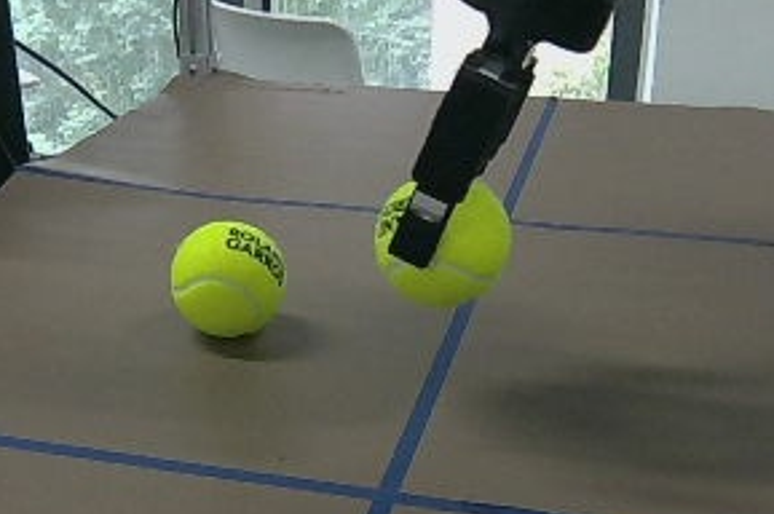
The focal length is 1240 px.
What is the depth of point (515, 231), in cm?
91.0
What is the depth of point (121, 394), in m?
0.673
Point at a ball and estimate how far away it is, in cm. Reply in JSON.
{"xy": [226, 274], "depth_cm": 71.0}
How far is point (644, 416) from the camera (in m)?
0.652
